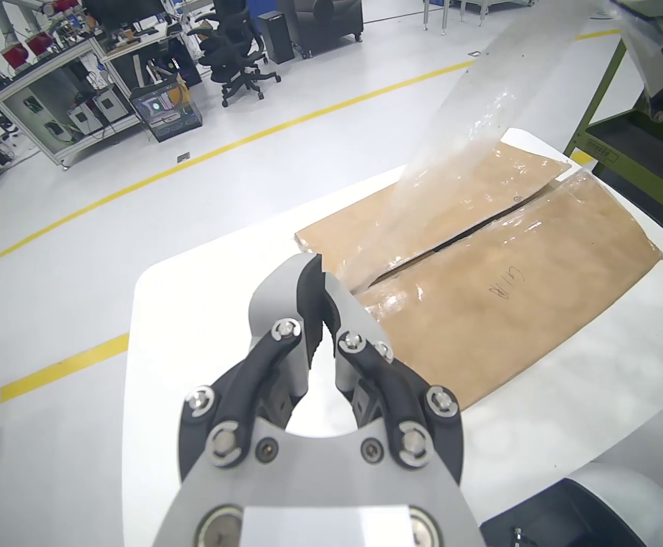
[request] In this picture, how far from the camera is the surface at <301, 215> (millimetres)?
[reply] 564
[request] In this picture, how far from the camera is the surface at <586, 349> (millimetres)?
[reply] 318
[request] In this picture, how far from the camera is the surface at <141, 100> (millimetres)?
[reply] 2090
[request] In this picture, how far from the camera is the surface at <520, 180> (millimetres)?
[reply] 282
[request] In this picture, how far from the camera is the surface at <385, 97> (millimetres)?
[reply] 2029
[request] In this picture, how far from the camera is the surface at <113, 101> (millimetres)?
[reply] 2278
